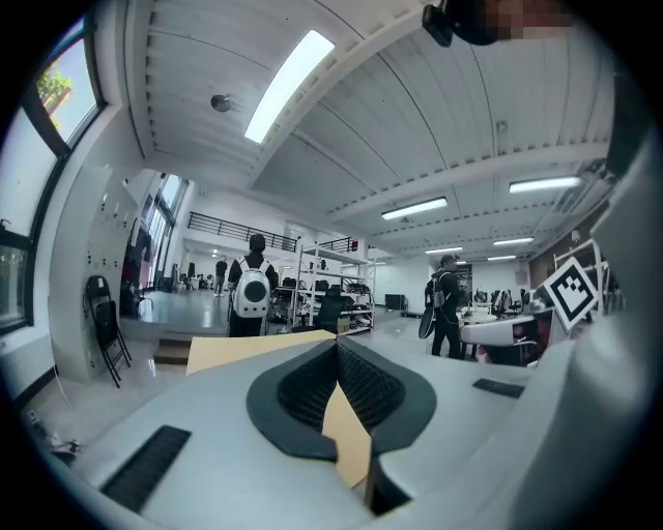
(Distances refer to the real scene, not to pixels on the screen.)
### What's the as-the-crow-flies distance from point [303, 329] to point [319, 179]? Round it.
About 2.3 meters.

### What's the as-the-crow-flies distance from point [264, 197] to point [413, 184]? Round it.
About 2.5 meters.

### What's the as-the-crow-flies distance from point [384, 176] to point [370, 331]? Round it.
About 3.4 meters.

